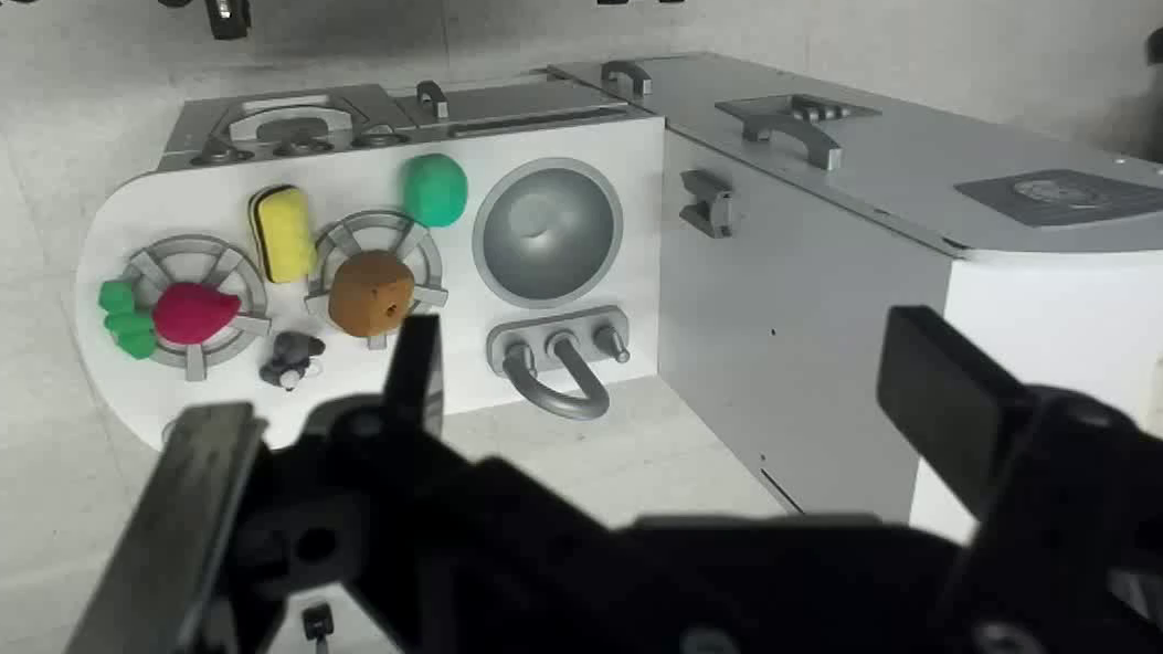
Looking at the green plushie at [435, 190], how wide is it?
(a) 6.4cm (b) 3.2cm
a
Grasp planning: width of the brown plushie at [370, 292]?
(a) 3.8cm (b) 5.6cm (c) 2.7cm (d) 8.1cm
d
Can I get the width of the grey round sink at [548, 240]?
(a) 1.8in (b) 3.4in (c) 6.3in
c
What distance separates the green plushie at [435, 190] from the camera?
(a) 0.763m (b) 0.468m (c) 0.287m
a
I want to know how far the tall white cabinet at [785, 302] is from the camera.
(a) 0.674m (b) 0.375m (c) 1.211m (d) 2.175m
a
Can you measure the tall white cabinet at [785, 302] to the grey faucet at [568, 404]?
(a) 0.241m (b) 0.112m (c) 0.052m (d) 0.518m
a
